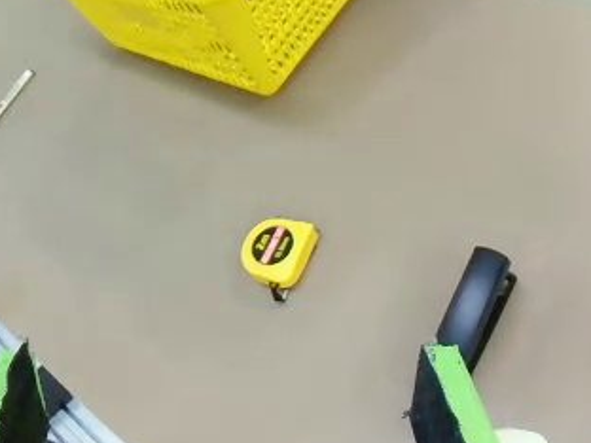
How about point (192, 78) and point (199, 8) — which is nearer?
point (199, 8)

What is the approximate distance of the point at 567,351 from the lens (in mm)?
492

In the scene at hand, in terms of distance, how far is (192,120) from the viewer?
2.590 ft

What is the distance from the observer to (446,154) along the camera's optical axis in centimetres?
62.5

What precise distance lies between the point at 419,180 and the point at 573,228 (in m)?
0.15

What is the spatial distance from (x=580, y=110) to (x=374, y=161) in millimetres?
200

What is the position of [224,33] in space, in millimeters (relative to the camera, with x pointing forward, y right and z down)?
(616, -64, -173)

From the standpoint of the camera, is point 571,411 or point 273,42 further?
point 273,42

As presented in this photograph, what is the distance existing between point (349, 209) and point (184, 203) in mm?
190

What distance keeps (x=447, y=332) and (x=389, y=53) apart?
34.1 centimetres

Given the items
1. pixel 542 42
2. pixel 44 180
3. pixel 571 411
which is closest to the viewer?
pixel 571 411

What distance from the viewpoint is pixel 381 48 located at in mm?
716

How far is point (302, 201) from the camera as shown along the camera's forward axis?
66.6 centimetres

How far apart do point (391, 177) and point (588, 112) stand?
0.19m

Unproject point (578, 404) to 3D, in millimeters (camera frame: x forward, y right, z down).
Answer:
(470, 209, 136)

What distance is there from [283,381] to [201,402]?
3.07 inches

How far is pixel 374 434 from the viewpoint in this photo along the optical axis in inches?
20.62

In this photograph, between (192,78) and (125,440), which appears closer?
(125,440)

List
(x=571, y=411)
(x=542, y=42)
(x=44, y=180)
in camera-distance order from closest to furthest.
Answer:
(x=571, y=411), (x=542, y=42), (x=44, y=180)

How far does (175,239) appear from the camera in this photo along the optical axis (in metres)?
0.71

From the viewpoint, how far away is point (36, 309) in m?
0.73

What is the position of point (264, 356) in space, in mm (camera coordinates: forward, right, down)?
(598, -26, 119)

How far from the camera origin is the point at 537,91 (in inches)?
24.08
